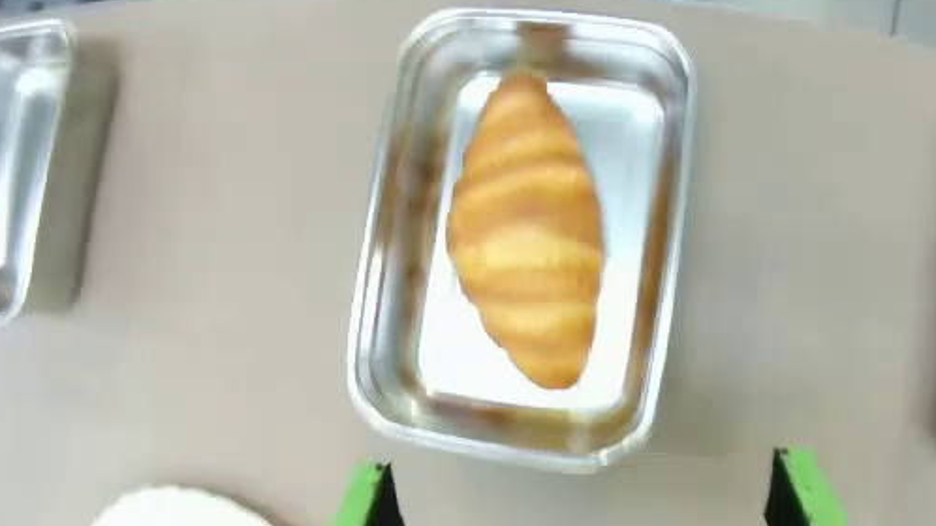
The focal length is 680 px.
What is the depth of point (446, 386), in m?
0.321
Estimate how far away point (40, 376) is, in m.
0.357
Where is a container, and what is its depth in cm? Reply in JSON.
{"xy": [431, 380], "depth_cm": 32.1}
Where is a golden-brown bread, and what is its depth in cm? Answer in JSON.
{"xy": [523, 220], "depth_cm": 27.1}
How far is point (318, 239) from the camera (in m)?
0.336
